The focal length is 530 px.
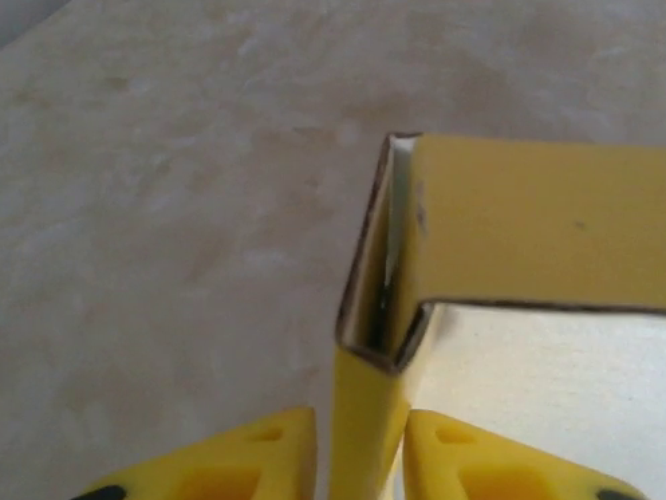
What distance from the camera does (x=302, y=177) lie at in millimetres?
236

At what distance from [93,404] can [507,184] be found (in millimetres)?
159

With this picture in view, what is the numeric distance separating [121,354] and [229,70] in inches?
6.56

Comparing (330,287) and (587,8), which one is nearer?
(330,287)

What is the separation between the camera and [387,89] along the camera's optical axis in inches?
10.67

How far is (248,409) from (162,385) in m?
0.031

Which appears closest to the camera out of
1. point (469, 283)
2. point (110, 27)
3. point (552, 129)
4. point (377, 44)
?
point (469, 283)

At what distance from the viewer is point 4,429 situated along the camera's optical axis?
0.174 metres

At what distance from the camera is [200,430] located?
171mm

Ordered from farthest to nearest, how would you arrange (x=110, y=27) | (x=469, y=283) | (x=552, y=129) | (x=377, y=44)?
(x=110, y=27)
(x=377, y=44)
(x=552, y=129)
(x=469, y=283)

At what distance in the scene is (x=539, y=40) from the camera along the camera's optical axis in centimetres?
29.2

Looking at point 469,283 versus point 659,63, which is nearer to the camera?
point 469,283

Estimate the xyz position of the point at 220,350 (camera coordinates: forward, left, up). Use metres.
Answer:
(0.187, 0.039, -0.035)

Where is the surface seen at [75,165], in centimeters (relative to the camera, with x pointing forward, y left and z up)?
(24.6, 11.8, 3.9)

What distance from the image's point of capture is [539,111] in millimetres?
256

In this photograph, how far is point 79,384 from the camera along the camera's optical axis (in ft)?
0.598

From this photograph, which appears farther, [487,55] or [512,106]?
[487,55]

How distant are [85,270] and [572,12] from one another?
0.303 metres

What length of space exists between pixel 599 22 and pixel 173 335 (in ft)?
0.965

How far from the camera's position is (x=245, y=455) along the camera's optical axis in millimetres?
74

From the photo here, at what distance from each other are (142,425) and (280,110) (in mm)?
160

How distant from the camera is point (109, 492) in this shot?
6.5 cm

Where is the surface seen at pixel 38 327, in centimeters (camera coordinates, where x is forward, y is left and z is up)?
(19.6, 10.7, -2.8)
